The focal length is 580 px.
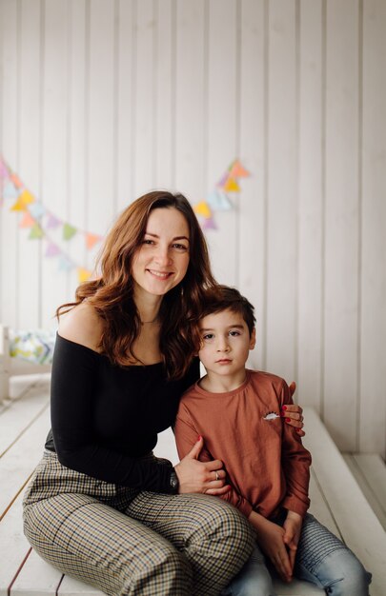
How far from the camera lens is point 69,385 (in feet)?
4.30

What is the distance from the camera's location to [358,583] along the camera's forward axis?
120 cm

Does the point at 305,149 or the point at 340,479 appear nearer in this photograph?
the point at 340,479

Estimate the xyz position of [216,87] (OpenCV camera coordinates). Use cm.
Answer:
(12, -110, 302)

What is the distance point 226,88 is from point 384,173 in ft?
3.06

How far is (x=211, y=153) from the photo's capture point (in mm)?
3039

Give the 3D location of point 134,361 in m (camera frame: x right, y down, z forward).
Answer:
(-0.14, 0.15, 1.39)

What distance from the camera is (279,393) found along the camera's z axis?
1.42 m

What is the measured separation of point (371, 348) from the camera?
3039mm

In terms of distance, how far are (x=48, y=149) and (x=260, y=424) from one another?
2.28 metres

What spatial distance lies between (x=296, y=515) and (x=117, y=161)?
7.36ft

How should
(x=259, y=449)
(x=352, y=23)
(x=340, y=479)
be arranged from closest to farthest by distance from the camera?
(x=259, y=449), (x=340, y=479), (x=352, y=23)

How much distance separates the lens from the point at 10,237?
3195 millimetres

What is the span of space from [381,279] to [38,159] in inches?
76.3

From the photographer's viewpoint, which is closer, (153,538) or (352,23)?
(153,538)

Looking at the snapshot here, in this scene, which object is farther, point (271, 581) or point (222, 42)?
point (222, 42)

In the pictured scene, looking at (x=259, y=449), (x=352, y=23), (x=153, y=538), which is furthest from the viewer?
(x=352, y=23)

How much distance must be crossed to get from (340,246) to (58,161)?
5.16 ft

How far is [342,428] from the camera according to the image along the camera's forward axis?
3.10 m

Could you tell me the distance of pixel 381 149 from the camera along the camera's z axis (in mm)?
2963

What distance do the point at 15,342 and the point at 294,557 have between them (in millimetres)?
2034

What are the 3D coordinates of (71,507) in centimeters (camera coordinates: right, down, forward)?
(-27, 46, 127)

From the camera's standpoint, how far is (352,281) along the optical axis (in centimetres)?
302
